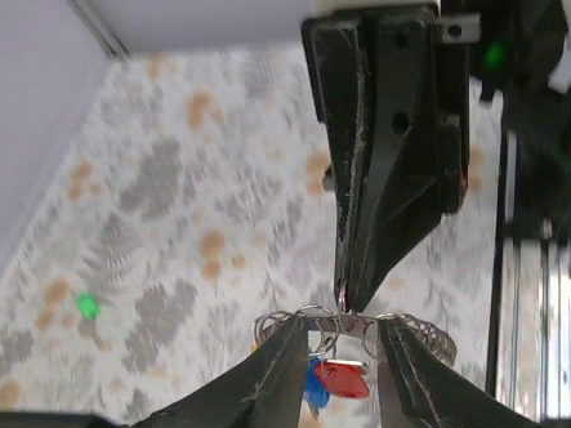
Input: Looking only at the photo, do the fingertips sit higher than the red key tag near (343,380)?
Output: Yes.
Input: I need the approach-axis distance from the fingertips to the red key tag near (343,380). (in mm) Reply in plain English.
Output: Depth-wise, along the approach, the red key tag near (343,380) lies in front of the fingers by 19 mm.
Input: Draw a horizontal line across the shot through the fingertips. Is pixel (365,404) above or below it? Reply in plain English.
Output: In the shot, pixel (365,404) is below the fingertips.
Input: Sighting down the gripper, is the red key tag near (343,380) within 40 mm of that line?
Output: No.
